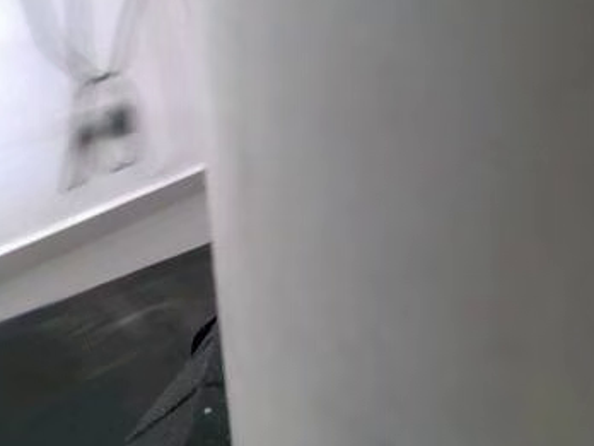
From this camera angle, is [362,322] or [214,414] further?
[214,414]

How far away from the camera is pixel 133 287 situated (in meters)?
0.41

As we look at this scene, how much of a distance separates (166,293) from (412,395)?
372 mm

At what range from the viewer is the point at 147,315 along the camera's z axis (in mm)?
394

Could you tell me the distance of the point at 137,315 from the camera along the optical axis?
39.3 cm

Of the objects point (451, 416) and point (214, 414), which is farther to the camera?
point (214, 414)

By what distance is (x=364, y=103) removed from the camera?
0.144 ft

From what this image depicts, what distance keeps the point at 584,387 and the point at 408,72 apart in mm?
25

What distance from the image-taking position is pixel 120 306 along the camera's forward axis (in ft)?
1.30

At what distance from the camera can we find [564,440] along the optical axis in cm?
4.9

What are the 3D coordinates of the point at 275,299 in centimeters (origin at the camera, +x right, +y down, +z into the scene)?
(-0.2, 0.6, 5.4)

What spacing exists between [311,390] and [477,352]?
14 millimetres

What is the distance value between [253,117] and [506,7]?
0.02 m

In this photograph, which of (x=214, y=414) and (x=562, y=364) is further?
(x=214, y=414)

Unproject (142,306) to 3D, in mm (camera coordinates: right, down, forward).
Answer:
(-86, 47, 399)

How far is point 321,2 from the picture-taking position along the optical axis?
43 millimetres

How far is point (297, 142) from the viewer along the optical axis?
4.7 centimetres

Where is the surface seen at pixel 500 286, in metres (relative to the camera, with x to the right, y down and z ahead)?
(0.014, 0.004, 0.045)

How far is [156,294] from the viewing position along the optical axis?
409 mm
